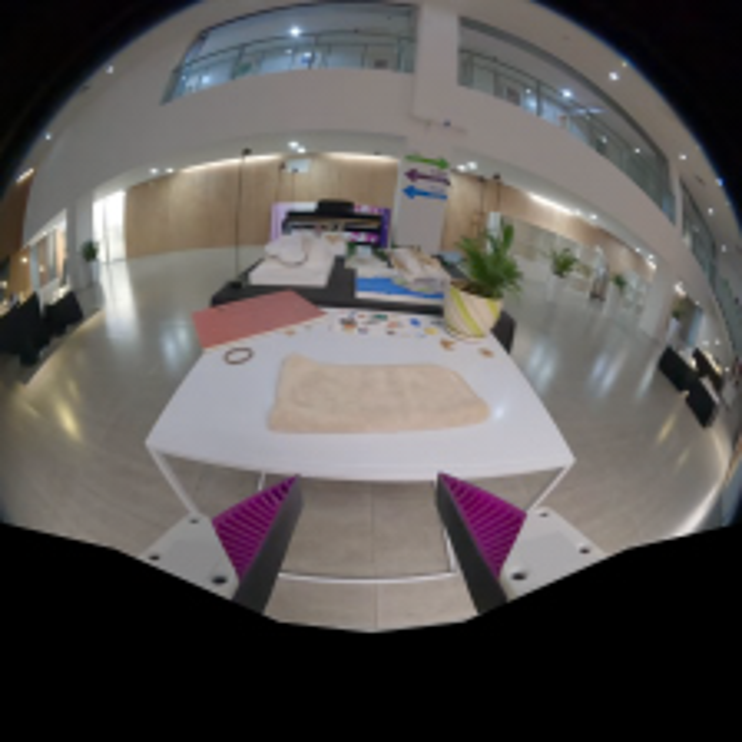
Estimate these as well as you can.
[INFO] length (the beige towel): 391 mm
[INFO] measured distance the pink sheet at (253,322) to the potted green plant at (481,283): 640 mm
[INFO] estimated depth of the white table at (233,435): 436 mm
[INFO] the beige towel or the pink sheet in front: the beige towel
